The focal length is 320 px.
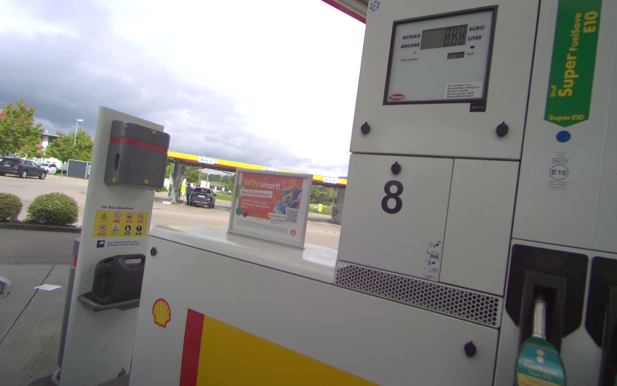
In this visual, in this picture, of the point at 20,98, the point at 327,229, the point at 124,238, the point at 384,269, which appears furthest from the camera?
the point at 20,98

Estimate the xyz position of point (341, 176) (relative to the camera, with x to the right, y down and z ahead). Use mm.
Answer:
(3198, -2433, 31814)

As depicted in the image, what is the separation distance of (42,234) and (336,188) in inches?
1011

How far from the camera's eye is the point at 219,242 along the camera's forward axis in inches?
417

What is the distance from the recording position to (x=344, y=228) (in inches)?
948

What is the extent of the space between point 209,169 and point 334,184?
11778 mm

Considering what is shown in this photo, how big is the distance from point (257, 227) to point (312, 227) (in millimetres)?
6335

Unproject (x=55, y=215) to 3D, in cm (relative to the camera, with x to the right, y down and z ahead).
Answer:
(-640, 35, 798)

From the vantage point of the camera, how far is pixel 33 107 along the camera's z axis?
3355 centimetres

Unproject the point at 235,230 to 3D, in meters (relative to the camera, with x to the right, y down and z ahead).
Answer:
(-3.35, 1.28, 14.37)

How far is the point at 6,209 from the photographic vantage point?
7621 millimetres

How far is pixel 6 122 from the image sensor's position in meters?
31.3

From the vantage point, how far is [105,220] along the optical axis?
12.1 m

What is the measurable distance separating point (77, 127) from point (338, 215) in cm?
4227

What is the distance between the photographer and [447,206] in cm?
2739

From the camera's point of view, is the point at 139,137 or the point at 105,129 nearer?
the point at 139,137

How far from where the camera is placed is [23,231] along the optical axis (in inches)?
289

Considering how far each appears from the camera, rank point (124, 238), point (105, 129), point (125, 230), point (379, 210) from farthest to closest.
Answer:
point (379, 210), point (125, 230), point (124, 238), point (105, 129)

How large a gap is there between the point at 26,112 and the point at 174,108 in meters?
43.4

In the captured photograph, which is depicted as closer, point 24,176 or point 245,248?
point 245,248

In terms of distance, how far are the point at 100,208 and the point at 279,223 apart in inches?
393

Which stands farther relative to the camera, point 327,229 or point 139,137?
point 327,229

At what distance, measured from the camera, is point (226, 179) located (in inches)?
54.2
